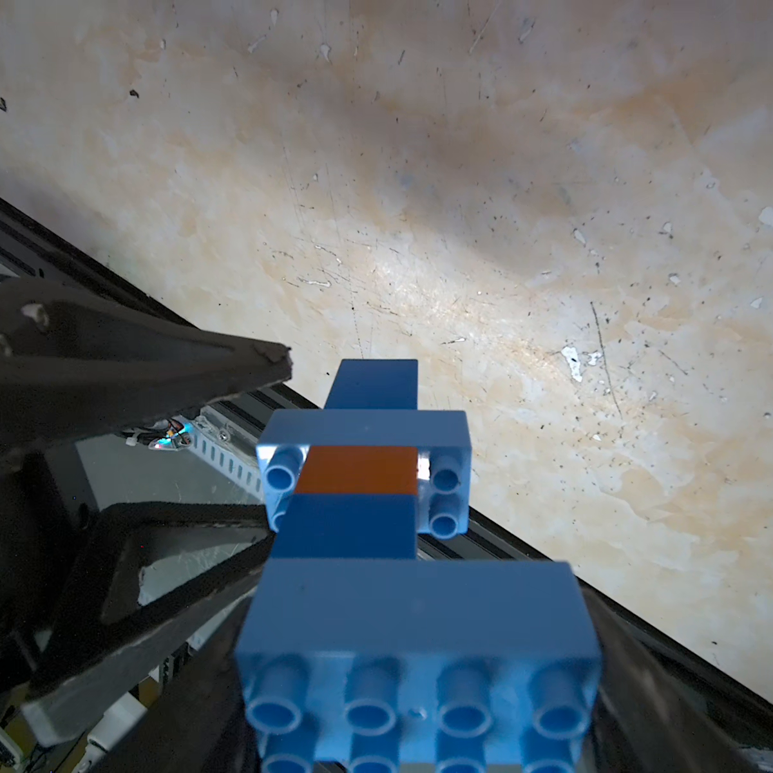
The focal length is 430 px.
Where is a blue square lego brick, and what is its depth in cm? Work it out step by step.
Pixel: (411, 661)
Opposite edges: (238, 662), (600, 667)
Size in the image = sqrt((600 - 238)^2 + (667 - 662)^2) = 362 px
True size: about 6.3 cm
Distance = focal length * true size / size in the image = 430 * 6.3 / 362 = 7.5 cm
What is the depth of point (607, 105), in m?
0.198
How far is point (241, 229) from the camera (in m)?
0.308
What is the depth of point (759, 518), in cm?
24.3
